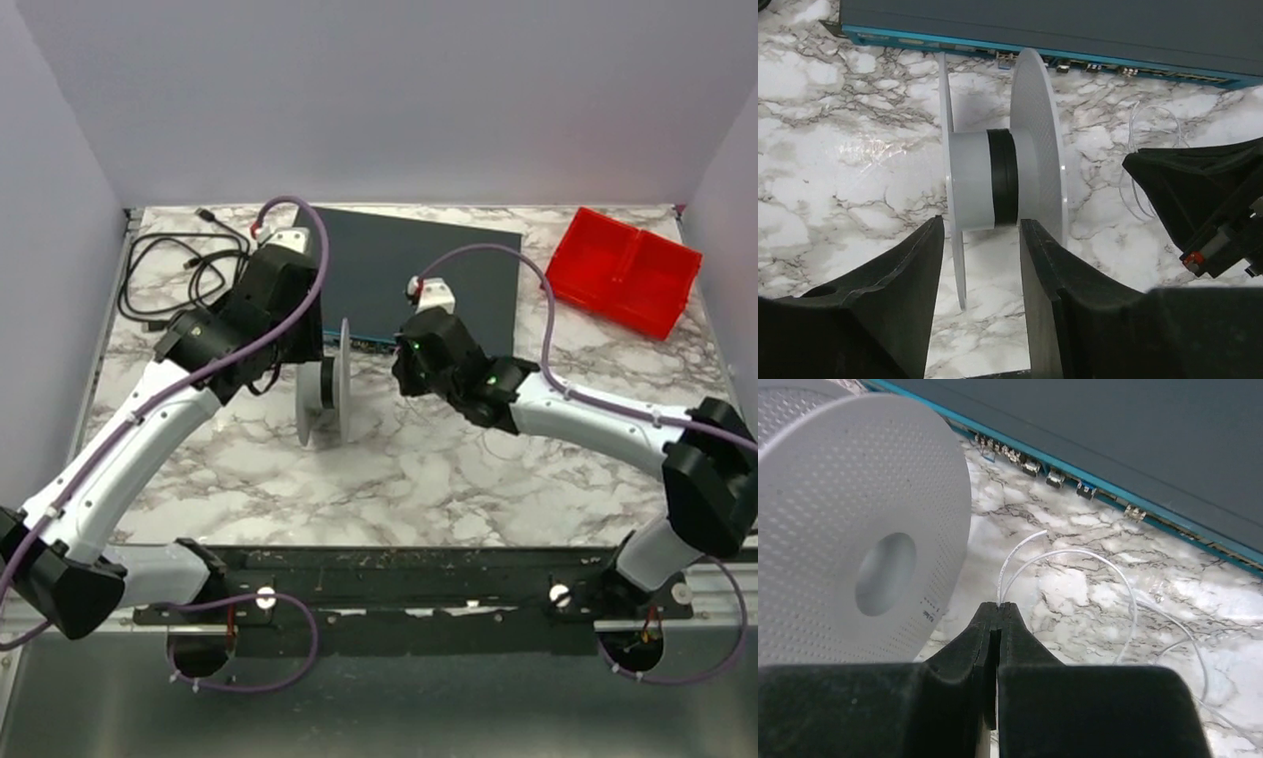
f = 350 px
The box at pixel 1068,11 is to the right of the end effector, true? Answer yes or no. yes
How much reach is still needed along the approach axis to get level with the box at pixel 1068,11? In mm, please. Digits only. 273
